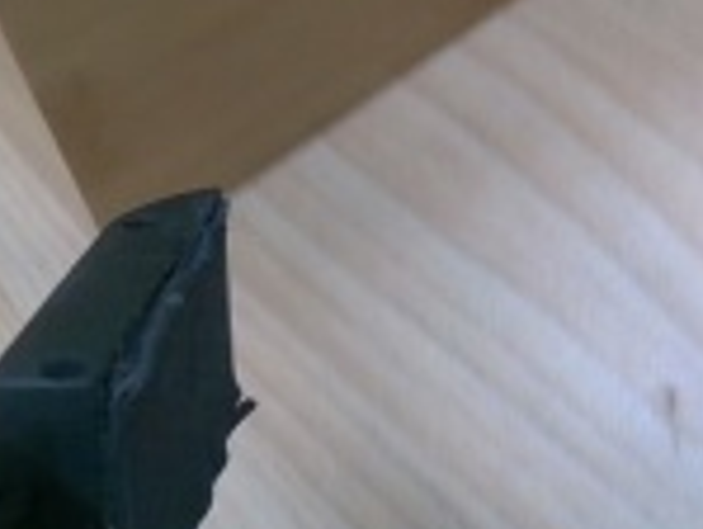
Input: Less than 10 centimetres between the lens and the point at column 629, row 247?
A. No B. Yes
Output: A
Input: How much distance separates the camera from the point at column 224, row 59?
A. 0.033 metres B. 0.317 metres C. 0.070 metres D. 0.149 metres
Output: D
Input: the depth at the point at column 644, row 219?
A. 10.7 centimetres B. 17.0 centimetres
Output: B
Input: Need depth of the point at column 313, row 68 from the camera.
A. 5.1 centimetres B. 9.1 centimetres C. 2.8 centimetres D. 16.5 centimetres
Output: D
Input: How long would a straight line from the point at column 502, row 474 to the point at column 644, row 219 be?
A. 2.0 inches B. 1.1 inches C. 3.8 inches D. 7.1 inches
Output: A
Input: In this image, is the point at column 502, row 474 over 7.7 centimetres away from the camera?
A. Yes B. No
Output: A
